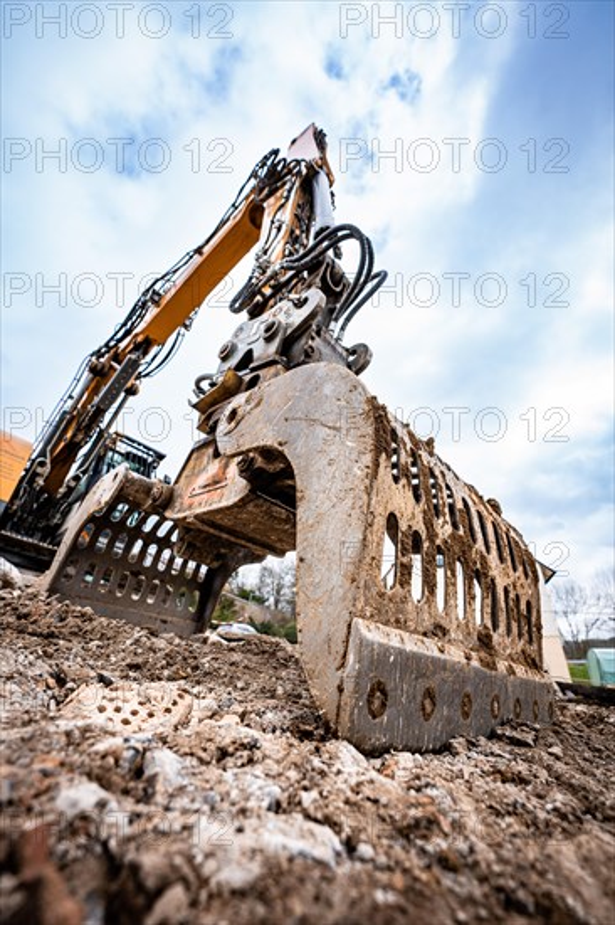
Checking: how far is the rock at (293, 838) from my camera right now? About 598 millimetres.
